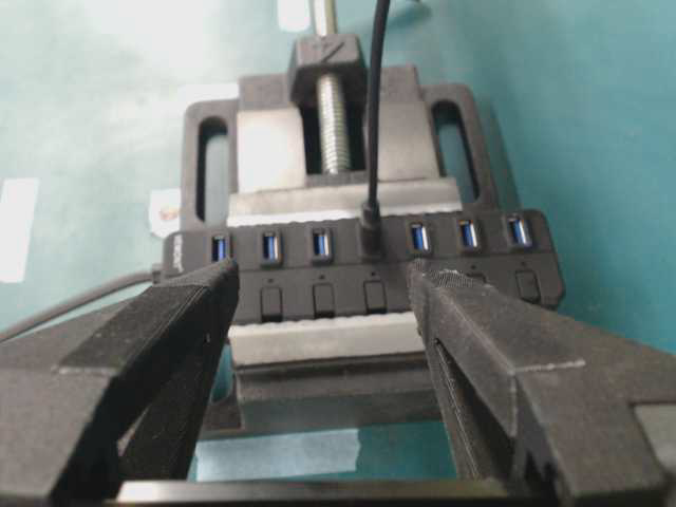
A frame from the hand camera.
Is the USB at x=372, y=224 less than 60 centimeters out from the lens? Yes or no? yes
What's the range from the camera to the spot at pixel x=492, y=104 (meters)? Estimated at 0.394 meters.
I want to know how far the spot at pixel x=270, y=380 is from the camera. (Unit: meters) Depth: 0.266 meters.
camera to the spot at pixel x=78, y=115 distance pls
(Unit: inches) I'd estimate 15.5 inches.
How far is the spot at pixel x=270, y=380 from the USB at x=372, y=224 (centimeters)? They're about 7.3 centimeters apart.
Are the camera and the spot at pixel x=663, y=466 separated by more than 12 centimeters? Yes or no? no
